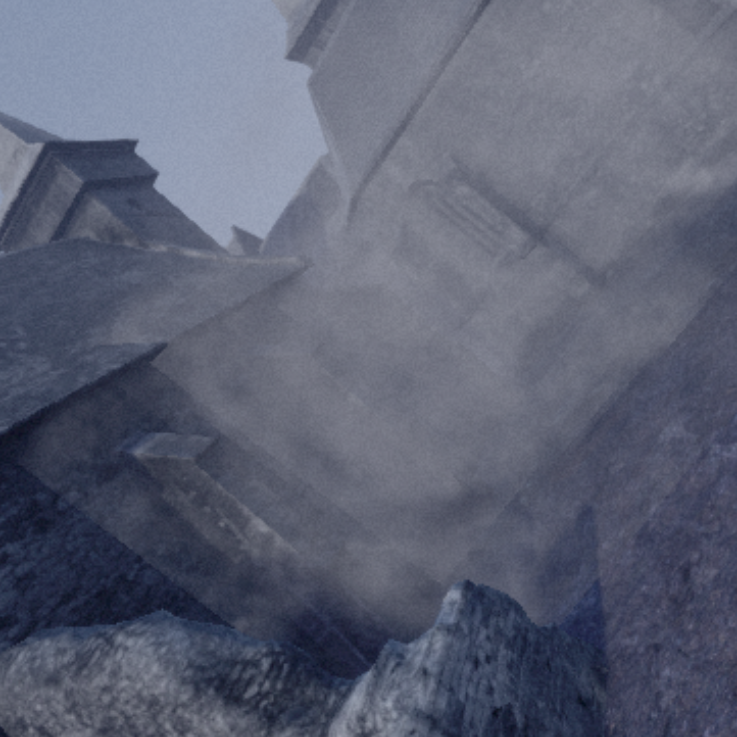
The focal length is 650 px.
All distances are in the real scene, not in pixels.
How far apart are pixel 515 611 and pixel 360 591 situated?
3.97 metres

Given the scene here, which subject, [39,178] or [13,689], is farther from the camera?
[39,178]

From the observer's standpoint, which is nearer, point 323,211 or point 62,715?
point 62,715

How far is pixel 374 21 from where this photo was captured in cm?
2014

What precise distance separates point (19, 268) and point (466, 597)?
14991mm

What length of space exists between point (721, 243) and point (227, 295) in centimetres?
1065

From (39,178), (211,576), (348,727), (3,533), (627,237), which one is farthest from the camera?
(39,178)

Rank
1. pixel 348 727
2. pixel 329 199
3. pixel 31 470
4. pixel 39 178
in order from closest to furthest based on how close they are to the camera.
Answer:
1. pixel 348 727
2. pixel 31 470
3. pixel 39 178
4. pixel 329 199

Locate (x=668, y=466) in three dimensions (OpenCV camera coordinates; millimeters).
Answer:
(3729, 1136, 8416)

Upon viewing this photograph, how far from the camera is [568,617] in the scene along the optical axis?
8.19m

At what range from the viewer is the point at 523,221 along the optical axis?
18702 millimetres

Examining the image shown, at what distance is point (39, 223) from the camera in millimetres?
19916

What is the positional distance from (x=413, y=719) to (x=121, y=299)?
494 inches

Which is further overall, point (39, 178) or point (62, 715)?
point (39, 178)

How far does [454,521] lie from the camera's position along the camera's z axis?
46.8 feet

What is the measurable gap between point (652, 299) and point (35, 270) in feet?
48.8

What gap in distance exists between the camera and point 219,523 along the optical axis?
10.5m

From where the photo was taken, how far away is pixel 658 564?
7248 mm

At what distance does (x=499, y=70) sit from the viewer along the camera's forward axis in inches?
684

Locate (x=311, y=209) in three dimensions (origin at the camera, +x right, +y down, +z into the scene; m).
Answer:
(-2.65, -7.54, 29.56)

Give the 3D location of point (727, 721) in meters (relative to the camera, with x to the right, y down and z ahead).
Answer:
(2.59, 2.47, 5.20)

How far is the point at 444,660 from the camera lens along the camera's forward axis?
5.75 m

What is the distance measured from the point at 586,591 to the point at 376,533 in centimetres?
550
